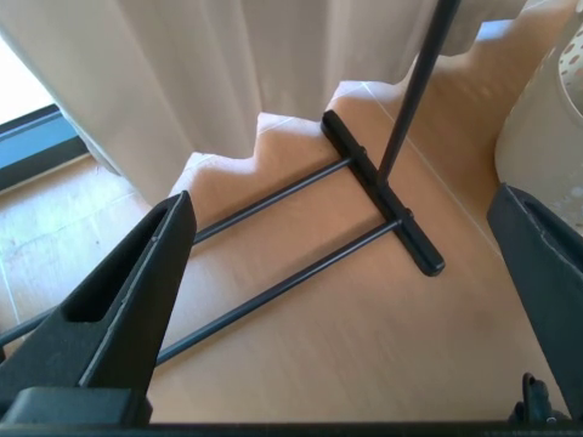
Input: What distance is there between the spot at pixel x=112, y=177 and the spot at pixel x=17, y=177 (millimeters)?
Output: 173
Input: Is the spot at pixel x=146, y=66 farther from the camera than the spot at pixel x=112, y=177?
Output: Nope.
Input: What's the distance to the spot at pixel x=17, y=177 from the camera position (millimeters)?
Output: 806
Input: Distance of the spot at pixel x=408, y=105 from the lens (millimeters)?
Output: 547
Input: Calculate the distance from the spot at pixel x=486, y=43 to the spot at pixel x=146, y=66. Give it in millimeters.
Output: 832
